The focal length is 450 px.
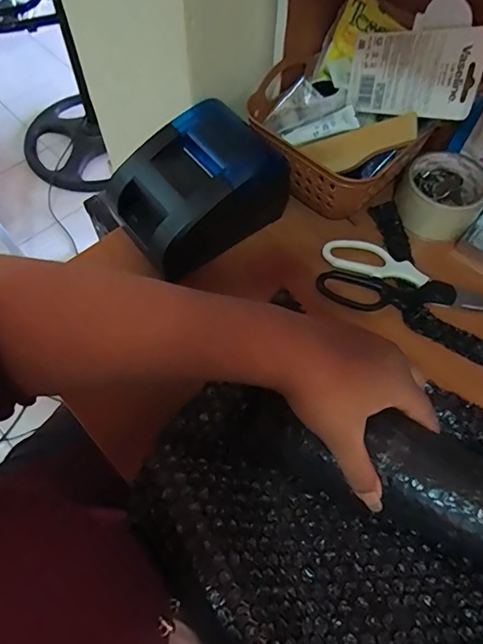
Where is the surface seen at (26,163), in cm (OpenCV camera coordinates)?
(-70.3, -51.7, 146.5)

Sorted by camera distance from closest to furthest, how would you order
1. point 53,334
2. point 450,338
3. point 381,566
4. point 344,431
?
1. point 53,334
2. point 344,431
3. point 381,566
4. point 450,338

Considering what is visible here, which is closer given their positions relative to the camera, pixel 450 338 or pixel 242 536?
pixel 242 536

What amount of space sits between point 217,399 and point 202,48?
0.326 m

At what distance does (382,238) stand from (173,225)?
0.230 m

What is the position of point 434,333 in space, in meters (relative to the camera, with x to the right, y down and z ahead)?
(0.184, 0.011, 0.426)

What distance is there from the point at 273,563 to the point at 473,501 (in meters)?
0.144

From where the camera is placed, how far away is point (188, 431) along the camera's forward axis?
35.3 cm

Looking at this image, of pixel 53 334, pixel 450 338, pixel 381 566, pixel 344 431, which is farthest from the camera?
pixel 450 338

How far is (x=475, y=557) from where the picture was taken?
13.23 inches

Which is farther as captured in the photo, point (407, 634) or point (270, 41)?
point (270, 41)

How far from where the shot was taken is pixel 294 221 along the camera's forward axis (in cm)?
48.4

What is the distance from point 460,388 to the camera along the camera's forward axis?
1.318 feet

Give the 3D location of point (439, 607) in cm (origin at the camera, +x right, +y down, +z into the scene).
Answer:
(14.0, 20.1, 32.1)

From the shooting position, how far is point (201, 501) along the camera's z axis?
320 millimetres

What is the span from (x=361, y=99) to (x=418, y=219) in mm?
141

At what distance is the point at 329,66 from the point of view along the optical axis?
47.5 centimetres

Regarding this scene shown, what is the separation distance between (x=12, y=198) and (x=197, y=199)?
4.645 feet

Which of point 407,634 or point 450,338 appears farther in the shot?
point 450,338

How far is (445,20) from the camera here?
1.273 ft

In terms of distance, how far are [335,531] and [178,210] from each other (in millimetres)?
295

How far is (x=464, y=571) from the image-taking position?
0.332 metres

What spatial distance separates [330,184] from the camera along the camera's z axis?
1.405 ft
